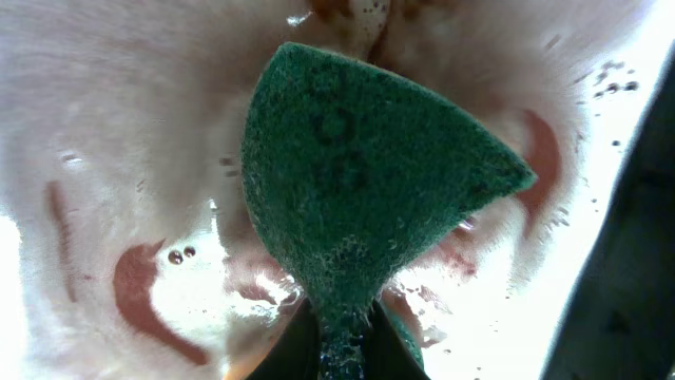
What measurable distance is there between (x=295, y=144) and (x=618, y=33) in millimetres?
87

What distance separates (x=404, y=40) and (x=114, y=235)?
0.312 feet

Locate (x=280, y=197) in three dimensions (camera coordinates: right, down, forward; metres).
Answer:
(-0.013, 0.002, 0.075)

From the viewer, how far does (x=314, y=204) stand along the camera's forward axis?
0.072 m

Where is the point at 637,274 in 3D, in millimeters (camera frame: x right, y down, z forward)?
(78, 22, 89)

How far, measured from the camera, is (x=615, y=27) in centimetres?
8.6

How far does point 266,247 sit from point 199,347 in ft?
0.155

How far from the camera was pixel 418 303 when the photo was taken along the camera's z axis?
10.1 cm

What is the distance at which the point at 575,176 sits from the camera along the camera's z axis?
0.315ft

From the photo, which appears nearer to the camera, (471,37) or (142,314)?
(471,37)

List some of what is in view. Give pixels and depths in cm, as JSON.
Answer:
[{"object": "green sponge", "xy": [359, 179], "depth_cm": 7.0}]

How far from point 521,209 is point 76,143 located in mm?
123

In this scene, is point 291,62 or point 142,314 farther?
point 142,314

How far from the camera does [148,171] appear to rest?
3.57 inches

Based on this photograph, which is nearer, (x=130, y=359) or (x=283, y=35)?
(x=283, y=35)

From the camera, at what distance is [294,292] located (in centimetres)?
10.0

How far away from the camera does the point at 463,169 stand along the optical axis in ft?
0.239

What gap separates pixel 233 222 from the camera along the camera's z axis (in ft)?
0.306
